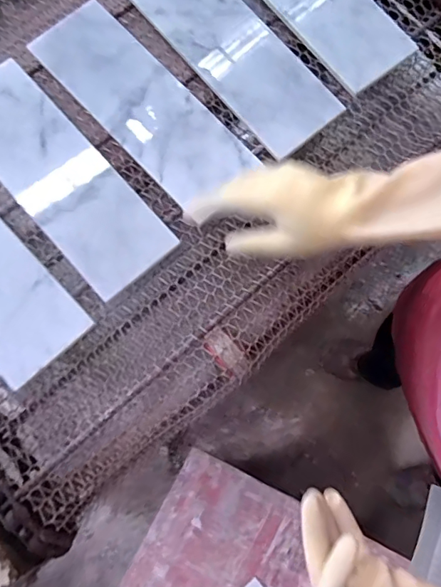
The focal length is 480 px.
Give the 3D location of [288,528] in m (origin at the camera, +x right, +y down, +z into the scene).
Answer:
(0.148, 0.497, 1.009)

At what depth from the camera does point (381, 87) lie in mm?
578

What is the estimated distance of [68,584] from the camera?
4.133ft

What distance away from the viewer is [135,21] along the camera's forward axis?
65.1 centimetres

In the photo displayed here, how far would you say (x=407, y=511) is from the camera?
1.16m

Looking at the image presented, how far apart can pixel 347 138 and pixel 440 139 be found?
11.5 cm

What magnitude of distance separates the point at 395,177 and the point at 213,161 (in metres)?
0.24

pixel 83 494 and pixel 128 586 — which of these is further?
pixel 128 586

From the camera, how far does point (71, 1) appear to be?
26.21 inches

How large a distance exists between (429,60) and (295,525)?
896mm

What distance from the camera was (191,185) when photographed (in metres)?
0.56

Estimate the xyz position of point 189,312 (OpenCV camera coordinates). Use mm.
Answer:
(-31, 21, 541)

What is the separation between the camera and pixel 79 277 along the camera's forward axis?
55.8 cm

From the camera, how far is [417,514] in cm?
115.8

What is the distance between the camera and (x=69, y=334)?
54.2 cm

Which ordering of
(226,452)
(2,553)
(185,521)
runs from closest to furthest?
(2,553)
(185,521)
(226,452)

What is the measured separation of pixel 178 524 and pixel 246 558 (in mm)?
160

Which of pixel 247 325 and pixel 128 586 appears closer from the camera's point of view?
pixel 247 325

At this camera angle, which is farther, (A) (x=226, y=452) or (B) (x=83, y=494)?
(A) (x=226, y=452)

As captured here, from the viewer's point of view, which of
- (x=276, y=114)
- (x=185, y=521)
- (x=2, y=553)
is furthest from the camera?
(x=185, y=521)

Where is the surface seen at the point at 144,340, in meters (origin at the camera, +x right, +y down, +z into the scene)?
(-0.079, 0.051, 0.540)

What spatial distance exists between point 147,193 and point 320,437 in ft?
2.82

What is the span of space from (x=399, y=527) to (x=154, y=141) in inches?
43.70
